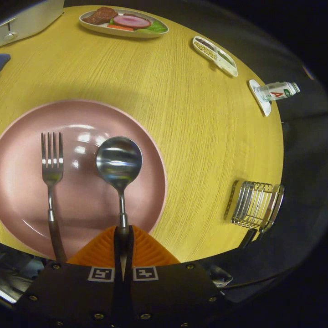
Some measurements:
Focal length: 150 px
Between the surface at (165, 262) and the surface at (6, 206), the distance is 17 centimeters.
The surface at (6, 206) is at a depth of 9 centimeters.
From where the picture was taken, the surface at (26, 165) is about 11 centimeters away.
A straight line from the surface at (211, 196) to the surface at (116, 76) would be 27 centimeters long.
Measured from the camera, the farther of the surface at (116, 76) and the surface at (165, 262) is the surface at (116, 76).
The camera is separated from the surface at (211, 196) by 25 centimeters.
